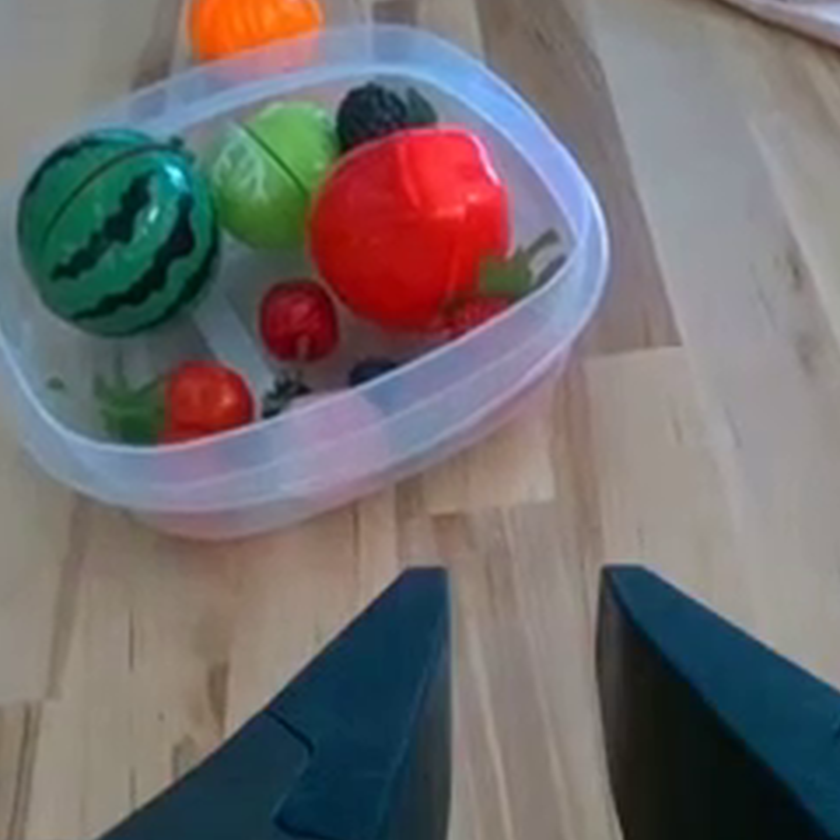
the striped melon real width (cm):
5.2
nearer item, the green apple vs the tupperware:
tupperware
